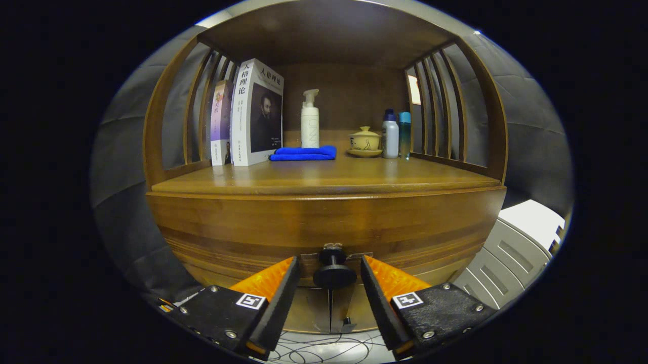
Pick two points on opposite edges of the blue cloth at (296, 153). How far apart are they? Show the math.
Real size ≈ 15.1 cm
Edge pixels: (273, 154), (336, 152)
Size in the image = √((336 - 273)² + (154 - 152)²) = 63 px
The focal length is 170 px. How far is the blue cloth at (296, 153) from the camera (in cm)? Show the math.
Distance from the camera = focal length × real size / size in the image = 170 × 15.1 / 63 = 40.7 cm
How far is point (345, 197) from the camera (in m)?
0.134
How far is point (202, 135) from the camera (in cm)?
27.5
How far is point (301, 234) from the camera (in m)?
0.141
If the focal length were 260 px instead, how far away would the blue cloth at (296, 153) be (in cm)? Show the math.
Distance from the camera = focal length × real size / size in the image = 260 × 15.1 / 63 = 62.3 cm
